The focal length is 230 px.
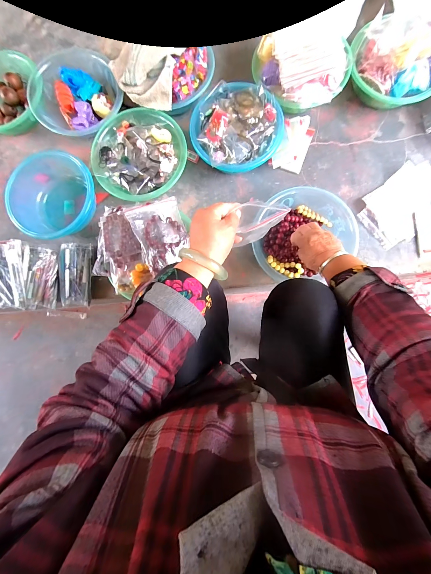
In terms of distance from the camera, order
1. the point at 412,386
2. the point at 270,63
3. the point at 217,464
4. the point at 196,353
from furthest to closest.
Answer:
the point at 270,63
the point at 196,353
the point at 412,386
the point at 217,464

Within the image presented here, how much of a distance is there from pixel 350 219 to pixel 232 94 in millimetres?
416

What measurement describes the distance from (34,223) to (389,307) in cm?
80.0

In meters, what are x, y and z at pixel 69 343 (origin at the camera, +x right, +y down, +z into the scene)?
(-0.519, 0.199, 0.820)

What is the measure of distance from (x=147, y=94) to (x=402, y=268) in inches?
30.37

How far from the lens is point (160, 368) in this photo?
0.280 metres

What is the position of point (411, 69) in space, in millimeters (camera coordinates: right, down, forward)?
(455, -505, 536)

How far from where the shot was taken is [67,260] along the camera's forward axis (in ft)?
1.946

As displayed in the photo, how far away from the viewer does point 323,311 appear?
0.348 metres

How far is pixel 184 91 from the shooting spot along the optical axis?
1.915 ft

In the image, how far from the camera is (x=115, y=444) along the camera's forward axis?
21.9 centimetres

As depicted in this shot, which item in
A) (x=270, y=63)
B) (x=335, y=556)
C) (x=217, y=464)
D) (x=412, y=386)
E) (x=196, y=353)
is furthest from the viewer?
(x=270, y=63)

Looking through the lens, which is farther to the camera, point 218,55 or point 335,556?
point 218,55

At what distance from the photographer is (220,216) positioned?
12.85 inches

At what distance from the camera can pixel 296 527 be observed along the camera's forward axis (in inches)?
4.74

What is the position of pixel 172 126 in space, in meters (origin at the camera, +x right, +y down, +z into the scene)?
(-0.107, -0.404, 0.581)

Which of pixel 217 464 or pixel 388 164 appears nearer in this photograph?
pixel 217 464

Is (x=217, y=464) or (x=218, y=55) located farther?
(x=218, y=55)

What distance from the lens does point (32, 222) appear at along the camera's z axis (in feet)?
2.010

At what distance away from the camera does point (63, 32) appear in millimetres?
714

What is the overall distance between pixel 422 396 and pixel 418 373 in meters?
0.024

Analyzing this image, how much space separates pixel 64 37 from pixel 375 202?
1.033 metres

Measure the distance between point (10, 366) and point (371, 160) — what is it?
1318 millimetres
